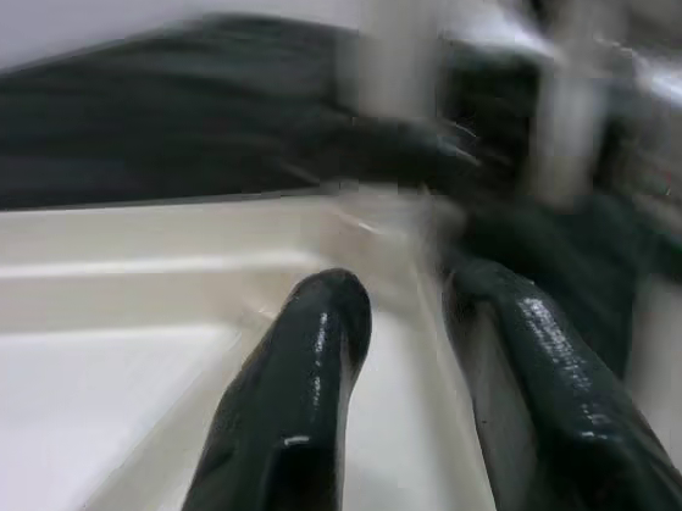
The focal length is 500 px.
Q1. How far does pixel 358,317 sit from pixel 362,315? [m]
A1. 0.004 meters.

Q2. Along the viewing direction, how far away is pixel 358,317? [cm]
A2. 8.4 centimeters.

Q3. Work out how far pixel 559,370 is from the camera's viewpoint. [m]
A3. 0.060 meters.

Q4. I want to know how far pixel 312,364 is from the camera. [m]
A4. 0.065 meters.

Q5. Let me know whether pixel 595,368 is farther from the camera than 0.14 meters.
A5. No.

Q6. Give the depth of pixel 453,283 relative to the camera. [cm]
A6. 9.1 centimeters.

